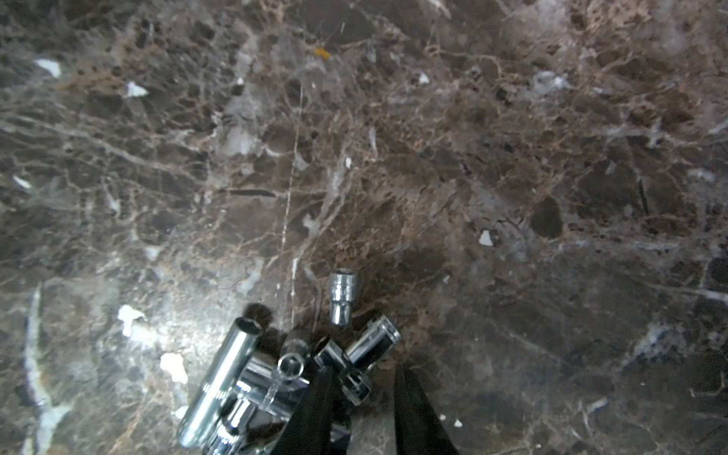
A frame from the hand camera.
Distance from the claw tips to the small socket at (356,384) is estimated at 9 mm.
